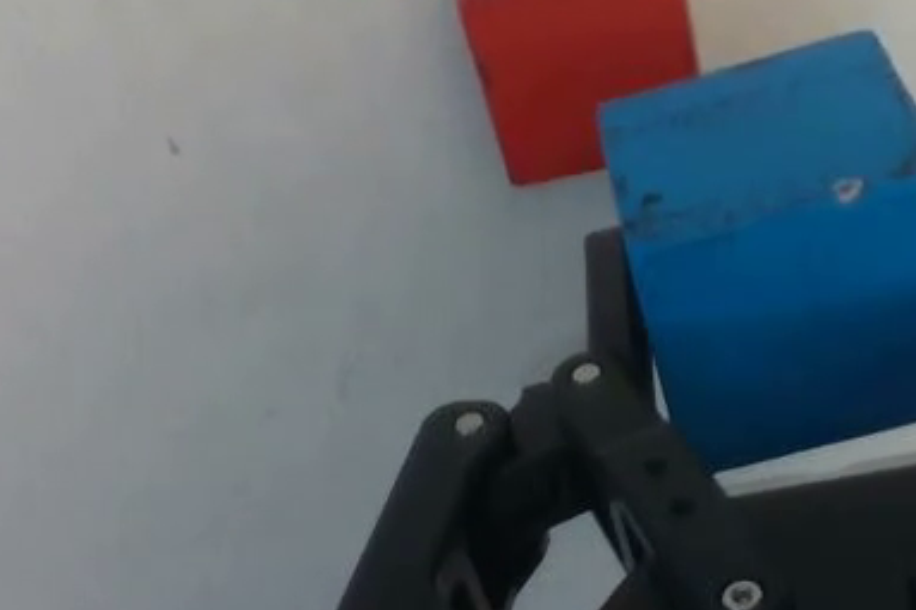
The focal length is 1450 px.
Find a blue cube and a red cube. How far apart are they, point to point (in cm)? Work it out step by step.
Blue cube: pixel (795, 283), depth ≈ 20.5 cm
Red cube: pixel (575, 29), depth ≈ 32.1 cm
Gap in the image plane ≈ 7.8 cm
Depth gap = 32.1 - 20.5 = 11.6 cm
Distance = √(gap in the image plane² + depth gap²) = √(7.8² + 11.6²) = 14.0 cm
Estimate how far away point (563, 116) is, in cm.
33.4
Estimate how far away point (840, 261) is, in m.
0.204
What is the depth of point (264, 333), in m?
0.429
